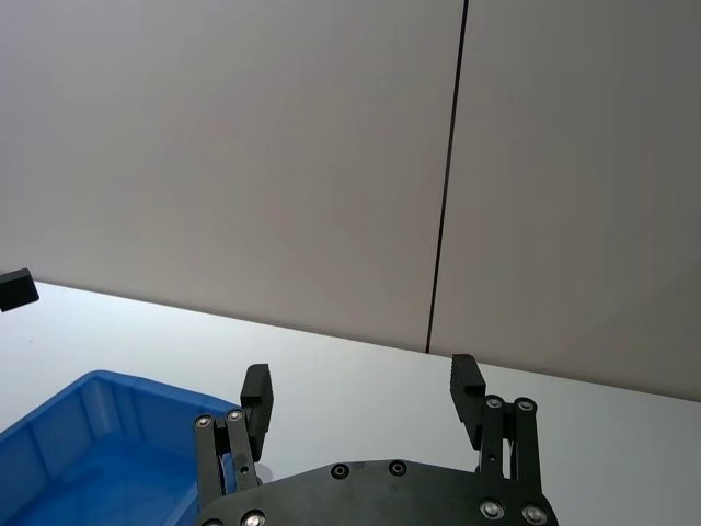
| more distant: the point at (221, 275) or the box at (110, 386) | The point at (221, 275). |
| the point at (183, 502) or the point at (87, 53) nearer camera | The point at (183, 502). |
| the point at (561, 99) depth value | 41.9 centimetres. |
